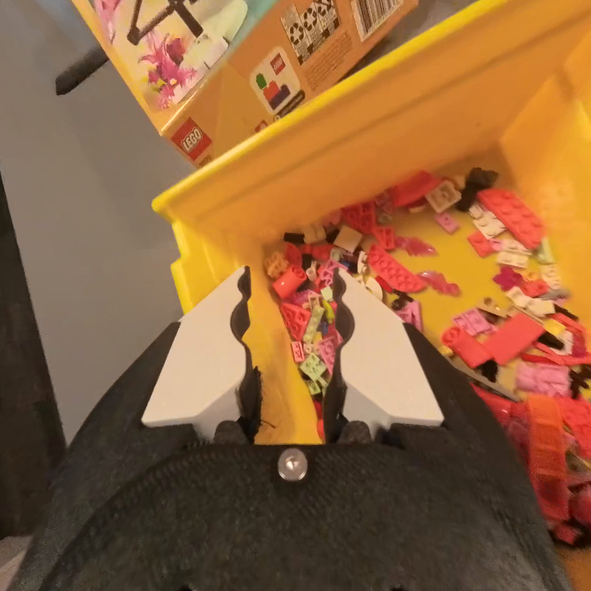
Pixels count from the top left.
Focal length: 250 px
**Question:** Work out how far point (x=572, y=425) is from the camera's viewpoint. [centimetres]
**Answer:** 15.1

**Question:** Work out how far point (x=502, y=195) is from the camera's viewpoint. [centimetres]
**Answer:** 16.1

**Question:** Work out how far point (x=412, y=519) is from the camera's viewpoint. [centimetres]
**Answer:** 4.3

**Question:** Work out how far point (x=426, y=535) is from the camera's viewpoint. [centimetres]
**Answer:** 4.1

**Question:** Work out how far point (x=277, y=342) is from the camera's viewpoint. [centimetres]
**Answer:** 18.6

**Question:** Work out how far point (x=194, y=341) is from the camera's viewpoint. [centimetres]
**Answer:** 8.4

